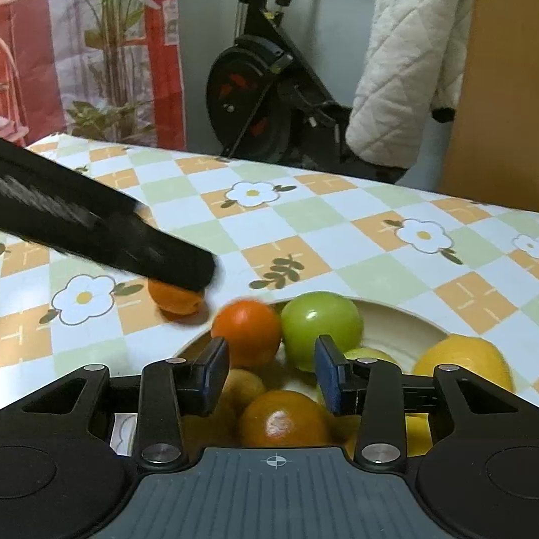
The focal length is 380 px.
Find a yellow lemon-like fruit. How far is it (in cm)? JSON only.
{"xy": [476, 355], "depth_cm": 15.5}
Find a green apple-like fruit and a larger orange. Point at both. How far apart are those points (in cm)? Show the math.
Green apple-like fruit: pixel (309, 316), depth ≈ 19.4 cm
Larger orange: pixel (248, 325), depth ≈ 17.8 cm
Difference in the image plane ≈ 3.1 cm
Depth difference = 19.4 - 17.8 = 1.6 cm
Distance = sqrt(difference in the image plane^2 + depth difference^2) = sqrt(3.1^2 + 1.6^2) = 3.5 cm
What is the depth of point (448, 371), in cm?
8.8
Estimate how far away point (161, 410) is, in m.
0.072
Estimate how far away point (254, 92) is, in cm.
117.3
